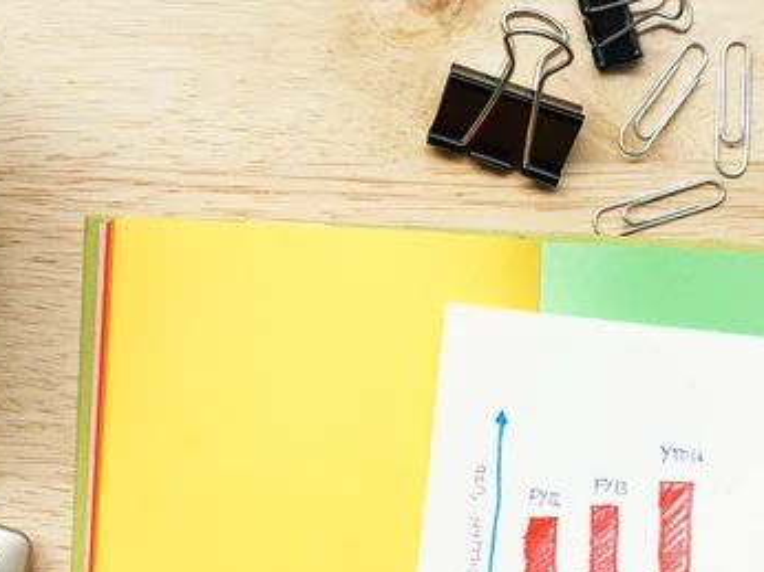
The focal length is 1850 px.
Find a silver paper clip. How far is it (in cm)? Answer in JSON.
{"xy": [745, 111], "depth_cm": 42.8}
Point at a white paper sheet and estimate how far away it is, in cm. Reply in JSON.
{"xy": [623, 522], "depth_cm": 42.5}
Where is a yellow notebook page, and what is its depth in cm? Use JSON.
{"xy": [257, 498], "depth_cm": 42.3}
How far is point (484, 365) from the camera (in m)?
0.425
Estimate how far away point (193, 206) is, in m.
0.424
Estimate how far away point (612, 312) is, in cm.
42.6
